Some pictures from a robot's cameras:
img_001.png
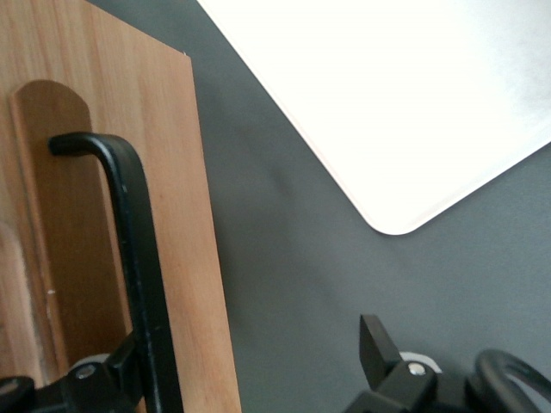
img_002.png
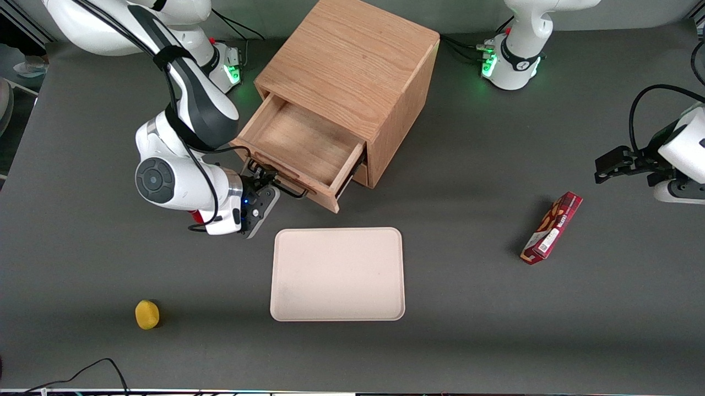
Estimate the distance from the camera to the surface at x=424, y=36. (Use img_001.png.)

The surface at x=424, y=36 sits about 12.4 in away.

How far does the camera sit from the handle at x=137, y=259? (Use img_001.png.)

4.3 in or so.

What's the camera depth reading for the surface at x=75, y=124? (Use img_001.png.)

About 5.2 in.

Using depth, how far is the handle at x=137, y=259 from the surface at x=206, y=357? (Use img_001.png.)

My estimate is 4.4 in.

